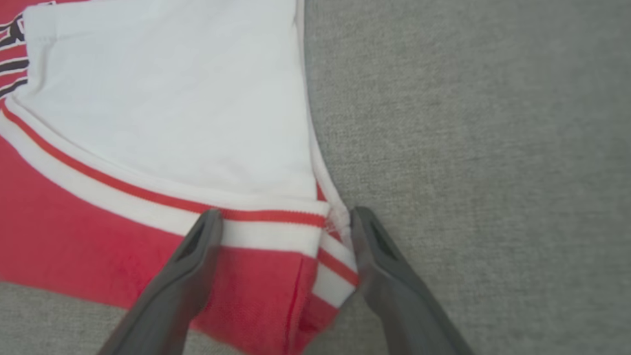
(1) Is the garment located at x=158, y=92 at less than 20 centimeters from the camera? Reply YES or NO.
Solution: YES
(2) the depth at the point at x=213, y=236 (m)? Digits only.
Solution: 0.087
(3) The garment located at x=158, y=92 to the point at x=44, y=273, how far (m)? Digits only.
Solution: 0.086
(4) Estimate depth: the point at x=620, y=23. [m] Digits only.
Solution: 0.092
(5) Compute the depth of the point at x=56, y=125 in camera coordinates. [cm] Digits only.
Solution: 12.6
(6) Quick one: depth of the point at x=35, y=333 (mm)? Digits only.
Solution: 109
